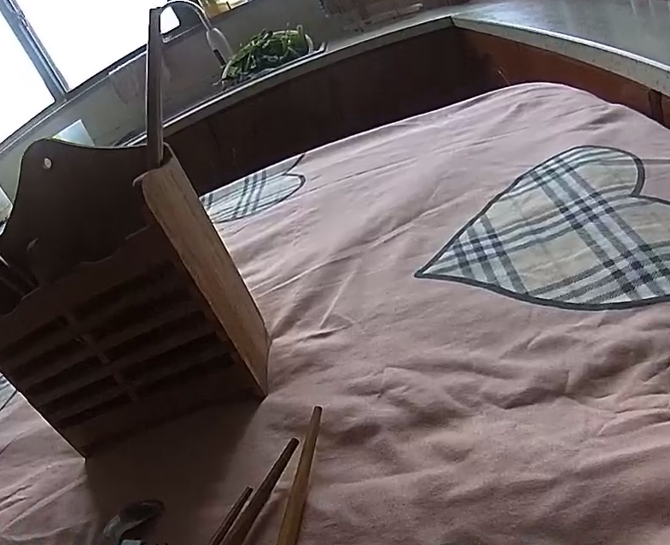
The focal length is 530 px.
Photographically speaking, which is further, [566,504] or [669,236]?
[669,236]

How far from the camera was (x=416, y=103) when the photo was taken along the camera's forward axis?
1.368 m

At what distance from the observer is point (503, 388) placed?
0.225 metres

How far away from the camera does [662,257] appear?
0.253 metres

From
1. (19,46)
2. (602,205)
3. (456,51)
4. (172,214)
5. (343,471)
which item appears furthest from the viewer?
(19,46)

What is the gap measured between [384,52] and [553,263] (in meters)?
1.172

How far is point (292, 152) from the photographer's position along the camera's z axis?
4.751 ft

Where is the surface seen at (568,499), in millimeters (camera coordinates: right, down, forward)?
(85, 74, 161)

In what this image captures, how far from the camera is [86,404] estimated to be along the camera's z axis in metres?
0.288

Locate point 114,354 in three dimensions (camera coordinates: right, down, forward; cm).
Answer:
(-12.2, 4.2, 27.2)

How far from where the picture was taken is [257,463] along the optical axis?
0.793 feet

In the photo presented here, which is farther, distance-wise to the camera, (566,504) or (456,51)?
(456,51)

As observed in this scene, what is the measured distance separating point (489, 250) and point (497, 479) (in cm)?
17.7

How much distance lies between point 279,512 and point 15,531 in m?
0.194

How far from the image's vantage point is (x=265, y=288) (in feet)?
1.291

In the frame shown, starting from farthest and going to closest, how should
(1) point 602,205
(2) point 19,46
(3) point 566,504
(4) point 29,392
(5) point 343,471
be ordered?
1. (2) point 19,46
2. (1) point 602,205
3. (4) point 29,392
4. (5) point 343,471
5. (3) point 566,504

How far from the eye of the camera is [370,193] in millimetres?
483

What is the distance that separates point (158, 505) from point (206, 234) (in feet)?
0.495

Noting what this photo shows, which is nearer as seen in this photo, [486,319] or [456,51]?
[486,319]

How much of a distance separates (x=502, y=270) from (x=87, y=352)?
0.802 ft

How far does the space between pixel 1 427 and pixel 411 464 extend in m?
0.381

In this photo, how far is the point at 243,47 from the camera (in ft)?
5.783

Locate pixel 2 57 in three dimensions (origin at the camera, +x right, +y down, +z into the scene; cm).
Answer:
(-143.7, -110.0, 192.5)
